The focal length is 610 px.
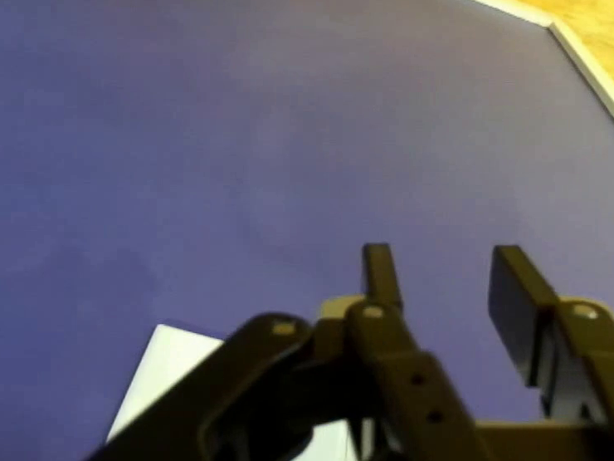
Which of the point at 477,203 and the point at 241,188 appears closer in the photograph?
the point at 241,188

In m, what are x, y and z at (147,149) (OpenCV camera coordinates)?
(-0.109, -0.055, 0.422)

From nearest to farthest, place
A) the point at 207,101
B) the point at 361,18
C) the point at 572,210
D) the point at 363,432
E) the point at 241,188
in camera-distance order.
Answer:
the point at 363,432
the point at 241,188
the point at 207,101
the point at 572,210
the point at 361,18

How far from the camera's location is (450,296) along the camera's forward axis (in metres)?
0.408

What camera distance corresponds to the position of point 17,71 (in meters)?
0.447

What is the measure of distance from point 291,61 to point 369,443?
0.567 m

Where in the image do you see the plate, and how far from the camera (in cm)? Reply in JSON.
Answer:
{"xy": [168, 360], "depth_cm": 29.9}

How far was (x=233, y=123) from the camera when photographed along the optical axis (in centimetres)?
48.9

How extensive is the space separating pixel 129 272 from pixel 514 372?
235mm

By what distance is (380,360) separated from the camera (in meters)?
0.103

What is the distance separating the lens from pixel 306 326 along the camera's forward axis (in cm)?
12.0

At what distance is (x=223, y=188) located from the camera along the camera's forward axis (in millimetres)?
413

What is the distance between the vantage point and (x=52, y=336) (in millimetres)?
293

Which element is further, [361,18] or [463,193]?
[361,18]

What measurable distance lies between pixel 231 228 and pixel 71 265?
0.098m

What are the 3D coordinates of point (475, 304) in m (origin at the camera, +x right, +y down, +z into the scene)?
(0.115, 0.050, 0.413)

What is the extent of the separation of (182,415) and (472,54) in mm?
895

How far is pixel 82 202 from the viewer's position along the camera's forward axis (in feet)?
1.188
